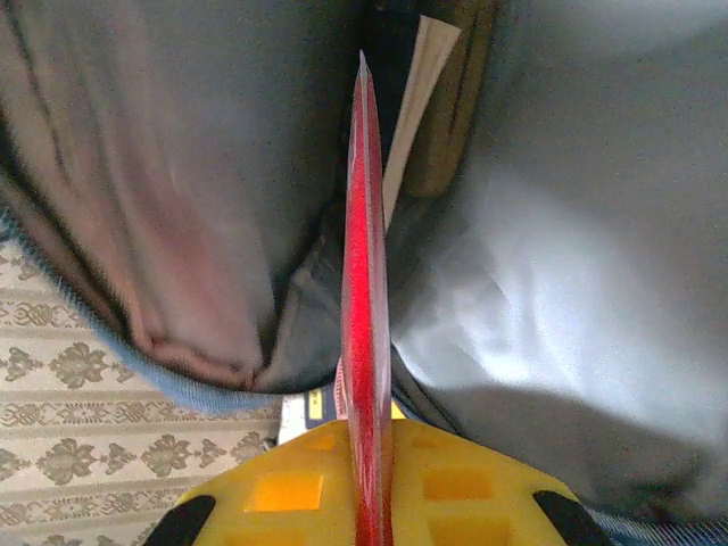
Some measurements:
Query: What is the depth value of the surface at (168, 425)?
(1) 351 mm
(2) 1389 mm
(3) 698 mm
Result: 3
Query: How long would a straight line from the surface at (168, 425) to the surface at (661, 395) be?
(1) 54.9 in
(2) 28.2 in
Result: 2
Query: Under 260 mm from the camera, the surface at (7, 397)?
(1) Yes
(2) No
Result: 2
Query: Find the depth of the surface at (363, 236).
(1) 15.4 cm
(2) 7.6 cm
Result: 2
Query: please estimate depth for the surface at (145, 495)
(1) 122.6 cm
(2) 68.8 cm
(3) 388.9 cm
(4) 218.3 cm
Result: 2
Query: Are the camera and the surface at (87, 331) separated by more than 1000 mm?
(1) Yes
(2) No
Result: 2
